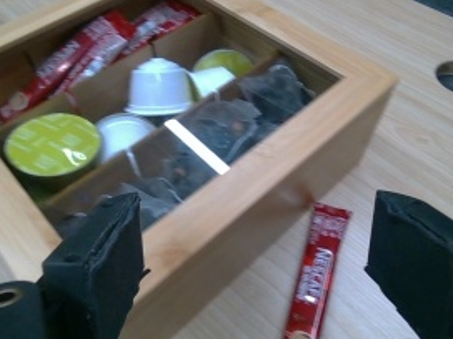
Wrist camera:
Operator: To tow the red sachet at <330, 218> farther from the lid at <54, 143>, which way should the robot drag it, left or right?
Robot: Right
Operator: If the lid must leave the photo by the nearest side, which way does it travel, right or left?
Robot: Left
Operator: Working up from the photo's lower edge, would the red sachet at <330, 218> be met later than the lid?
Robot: No
